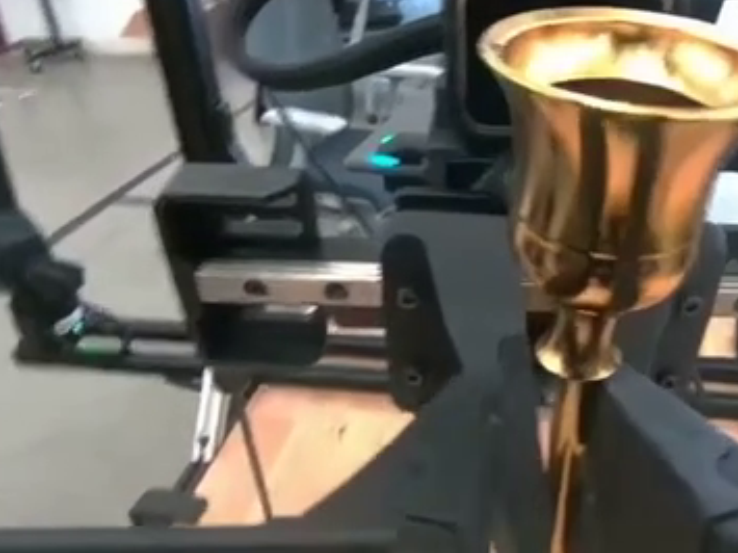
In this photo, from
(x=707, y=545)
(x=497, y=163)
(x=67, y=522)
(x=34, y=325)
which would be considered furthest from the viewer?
(x=67, y=522)

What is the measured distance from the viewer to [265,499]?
0.59 meters

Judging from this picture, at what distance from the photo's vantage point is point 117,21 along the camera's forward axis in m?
5.35

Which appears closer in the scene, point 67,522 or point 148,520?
point 148,520

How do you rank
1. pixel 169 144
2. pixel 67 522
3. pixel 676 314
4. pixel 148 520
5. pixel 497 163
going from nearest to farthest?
1. pixel 676 314
2. pixel 497 163
3. pixel 148 520
4. pixel 67 522
5. pixel 169 144

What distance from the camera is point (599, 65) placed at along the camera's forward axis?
0.09 meters

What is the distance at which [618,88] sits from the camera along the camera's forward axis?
90 millimetres

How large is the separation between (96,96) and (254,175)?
195.21 inches

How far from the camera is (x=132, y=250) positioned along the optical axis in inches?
111.88

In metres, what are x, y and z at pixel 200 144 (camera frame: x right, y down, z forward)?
(-0.136, -0.110, 0.591)

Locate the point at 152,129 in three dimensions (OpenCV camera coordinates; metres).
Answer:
(-1.185, -0.825, 4.014)

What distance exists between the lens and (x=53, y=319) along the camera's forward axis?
770 millimetres

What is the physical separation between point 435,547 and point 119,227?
10.345 ft

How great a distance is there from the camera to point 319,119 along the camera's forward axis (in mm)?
2128

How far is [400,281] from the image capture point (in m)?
0.15

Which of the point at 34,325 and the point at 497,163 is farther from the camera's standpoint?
the point at 34,325

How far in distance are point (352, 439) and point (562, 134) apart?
596mm

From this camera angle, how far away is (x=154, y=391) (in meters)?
2.06

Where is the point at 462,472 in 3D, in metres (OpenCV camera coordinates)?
(0.010, 0.020, 0.068)

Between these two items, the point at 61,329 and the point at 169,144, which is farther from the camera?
the point at 169,144

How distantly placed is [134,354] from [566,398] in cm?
74.1

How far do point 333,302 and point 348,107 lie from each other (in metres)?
2.15

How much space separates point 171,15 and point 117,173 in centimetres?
315.8
